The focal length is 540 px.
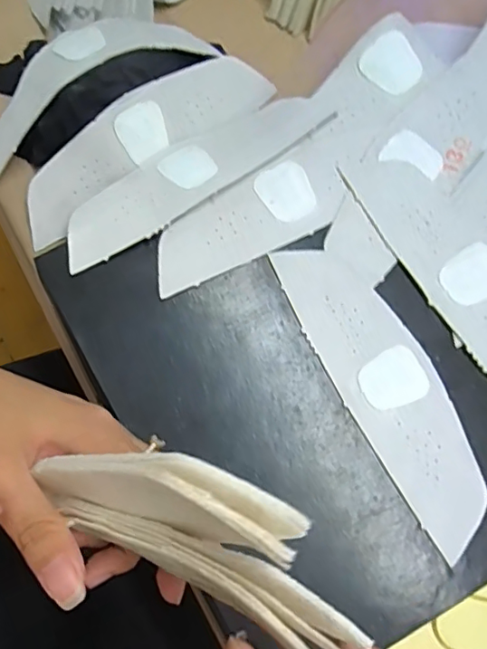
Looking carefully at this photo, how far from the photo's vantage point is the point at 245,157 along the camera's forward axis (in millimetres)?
364

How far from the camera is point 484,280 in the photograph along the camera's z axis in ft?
1.158

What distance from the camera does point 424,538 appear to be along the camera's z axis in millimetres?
310

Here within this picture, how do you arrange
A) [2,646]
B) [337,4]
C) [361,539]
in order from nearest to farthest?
[361,539]
[2,646]
[337,4]

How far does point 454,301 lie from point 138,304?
0.634 feet

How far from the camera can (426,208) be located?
36.5 cm

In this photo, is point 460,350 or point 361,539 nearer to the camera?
point 361,539

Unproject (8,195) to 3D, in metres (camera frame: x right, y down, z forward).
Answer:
(-0.167, -0.089, 0.370)

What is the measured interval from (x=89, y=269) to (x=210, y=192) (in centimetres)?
9.2

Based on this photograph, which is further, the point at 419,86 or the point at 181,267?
the point at 419,86

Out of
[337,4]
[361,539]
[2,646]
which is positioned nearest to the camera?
[361,539]

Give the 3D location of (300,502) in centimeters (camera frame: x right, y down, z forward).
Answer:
(3.0, 10.3, 30.8)

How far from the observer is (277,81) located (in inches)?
16.95

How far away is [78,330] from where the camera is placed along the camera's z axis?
1.068ft

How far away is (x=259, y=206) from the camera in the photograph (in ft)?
1.167

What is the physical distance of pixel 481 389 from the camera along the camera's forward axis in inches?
13.30

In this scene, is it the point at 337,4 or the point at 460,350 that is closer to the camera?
the point at 460,350

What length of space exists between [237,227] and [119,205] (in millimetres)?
77

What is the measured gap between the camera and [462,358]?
342mm

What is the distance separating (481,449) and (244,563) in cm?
21.8

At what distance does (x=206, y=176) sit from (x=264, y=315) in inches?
3.88

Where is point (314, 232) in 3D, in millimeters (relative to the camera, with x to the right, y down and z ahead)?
(42, -57, 357)

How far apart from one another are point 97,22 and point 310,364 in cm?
28.3
